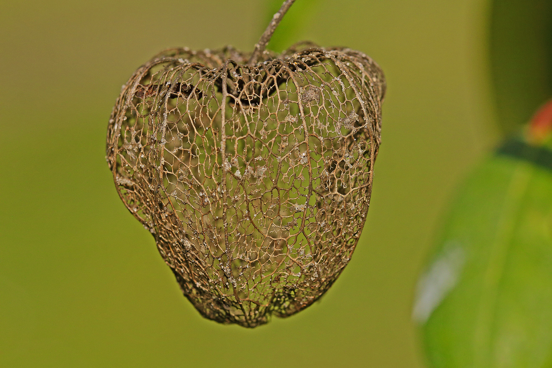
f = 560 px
Measured across, the dried physalis husk comes to 4.0 cm.
The dried physalis husk is at a depth of 7.7 cm.
